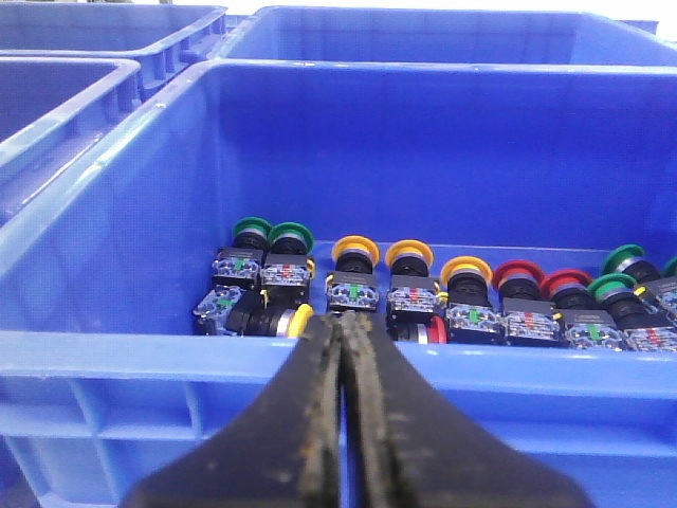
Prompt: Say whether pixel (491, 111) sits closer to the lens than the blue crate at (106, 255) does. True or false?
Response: False.

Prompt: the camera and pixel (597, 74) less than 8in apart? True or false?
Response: False.

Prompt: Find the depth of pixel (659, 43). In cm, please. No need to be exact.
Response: 52cm.

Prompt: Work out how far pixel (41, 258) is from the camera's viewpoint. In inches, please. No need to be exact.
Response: 7in.

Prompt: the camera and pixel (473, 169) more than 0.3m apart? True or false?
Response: True.

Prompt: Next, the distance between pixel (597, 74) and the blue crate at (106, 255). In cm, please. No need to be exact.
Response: 37cm.

